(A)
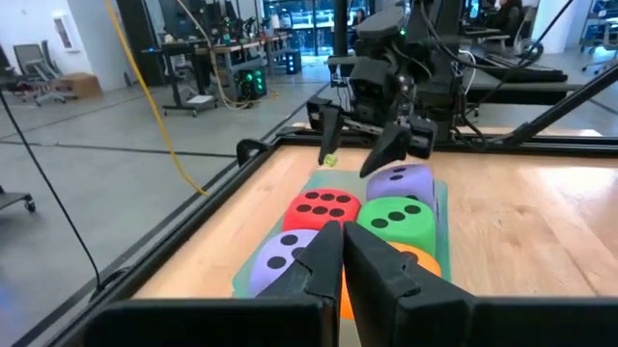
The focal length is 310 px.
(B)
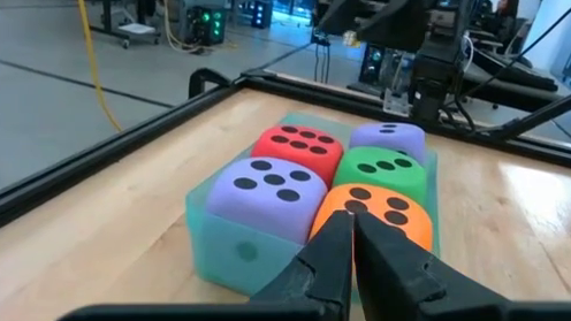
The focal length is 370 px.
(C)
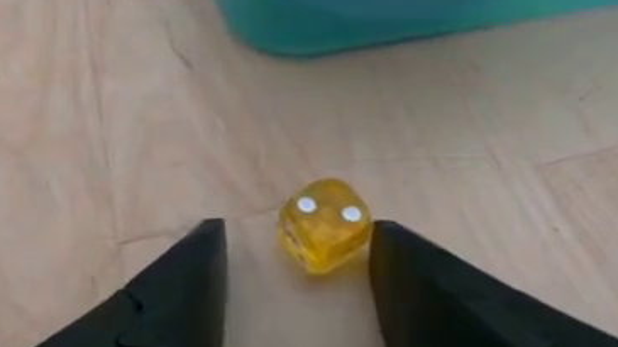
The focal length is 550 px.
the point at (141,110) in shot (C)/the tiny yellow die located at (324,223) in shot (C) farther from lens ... the point at (141,110) in shot (C)
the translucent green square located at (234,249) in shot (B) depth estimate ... 10.6 in
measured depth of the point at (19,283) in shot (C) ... 4.2 in
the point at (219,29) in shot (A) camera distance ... 164.6 in
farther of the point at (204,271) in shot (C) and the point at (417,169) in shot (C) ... the point at (417,169) in shot (C)
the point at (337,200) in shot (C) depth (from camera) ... 4.5 in
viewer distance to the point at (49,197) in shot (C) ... 4.6 in
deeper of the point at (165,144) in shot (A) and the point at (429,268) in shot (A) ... the point at (165,144) in shot (A)
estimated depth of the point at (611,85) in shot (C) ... 6.2 in
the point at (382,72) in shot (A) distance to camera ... 15.2 in
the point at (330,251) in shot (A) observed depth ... 3.2 in
